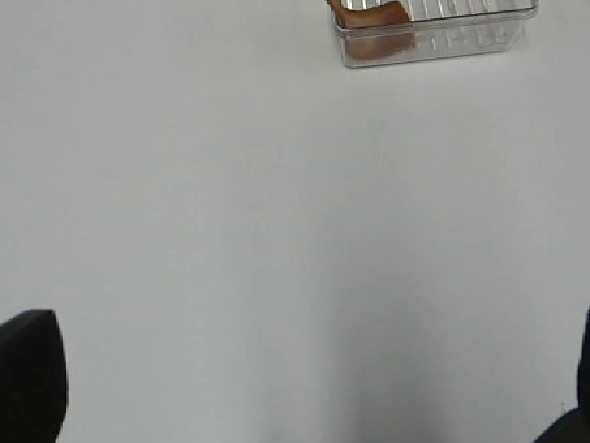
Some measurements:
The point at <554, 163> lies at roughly 40.9 cm from the camera.
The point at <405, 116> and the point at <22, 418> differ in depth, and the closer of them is the point at <22, 418>.
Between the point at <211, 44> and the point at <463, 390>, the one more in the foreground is the point at <463, 390>.
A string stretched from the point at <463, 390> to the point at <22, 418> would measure 29.2 cm.
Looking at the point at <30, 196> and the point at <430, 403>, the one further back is the point at <30, 196>.
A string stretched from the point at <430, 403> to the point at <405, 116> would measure 18.4 cm.
